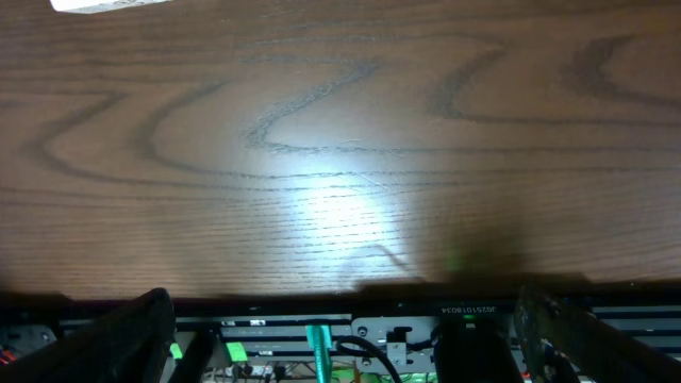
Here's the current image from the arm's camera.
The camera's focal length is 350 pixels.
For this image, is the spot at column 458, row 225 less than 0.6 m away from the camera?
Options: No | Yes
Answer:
Yes
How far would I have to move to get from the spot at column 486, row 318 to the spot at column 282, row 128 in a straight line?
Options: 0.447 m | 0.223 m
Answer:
0.223 m
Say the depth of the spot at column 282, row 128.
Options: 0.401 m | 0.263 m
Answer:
0.263 m
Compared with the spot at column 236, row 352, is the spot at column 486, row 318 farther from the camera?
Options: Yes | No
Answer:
No
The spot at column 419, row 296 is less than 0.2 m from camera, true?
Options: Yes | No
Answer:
No
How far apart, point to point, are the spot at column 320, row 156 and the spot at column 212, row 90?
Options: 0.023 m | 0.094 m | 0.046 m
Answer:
0.094 m
